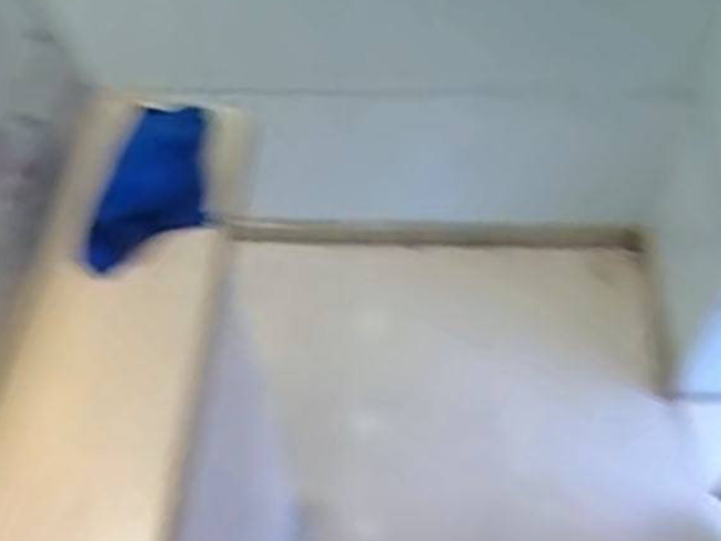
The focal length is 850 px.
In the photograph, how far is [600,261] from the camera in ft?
4.817

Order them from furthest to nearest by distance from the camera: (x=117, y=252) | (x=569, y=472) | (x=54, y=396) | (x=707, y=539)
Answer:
(x=569, y=472), (x=707, y=539), (x=117, y=252), (x=54, y=396)

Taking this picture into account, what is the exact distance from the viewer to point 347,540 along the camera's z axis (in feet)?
5.201

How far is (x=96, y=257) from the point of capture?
58.4cm

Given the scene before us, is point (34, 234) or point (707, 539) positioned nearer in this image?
point (34, 234)

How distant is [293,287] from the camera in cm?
154.7

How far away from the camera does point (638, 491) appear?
1.355 meters

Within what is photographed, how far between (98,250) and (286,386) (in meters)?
1.042

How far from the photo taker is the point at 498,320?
1501 millimetres

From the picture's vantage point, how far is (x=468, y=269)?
4.971 ft

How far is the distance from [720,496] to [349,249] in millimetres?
716

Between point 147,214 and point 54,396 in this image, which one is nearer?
point 54,396

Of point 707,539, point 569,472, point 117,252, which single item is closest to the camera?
point 117,252

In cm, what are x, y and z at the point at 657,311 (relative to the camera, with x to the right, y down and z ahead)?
(51.5, 7.1, 146.4)

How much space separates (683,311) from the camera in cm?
146.7

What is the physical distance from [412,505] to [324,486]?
0.556 feet

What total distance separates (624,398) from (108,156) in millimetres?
1026

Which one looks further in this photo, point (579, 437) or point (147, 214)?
point (579, 437)

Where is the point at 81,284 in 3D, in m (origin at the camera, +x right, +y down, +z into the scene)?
(-0.185, 0.010, 0.569)

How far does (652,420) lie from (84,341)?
1063mm

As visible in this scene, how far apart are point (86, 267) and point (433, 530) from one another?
3.793 ft

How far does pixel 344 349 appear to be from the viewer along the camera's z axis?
5.159 feet

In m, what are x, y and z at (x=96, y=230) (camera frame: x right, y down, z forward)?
(-0.182, -0.027, 0.593)
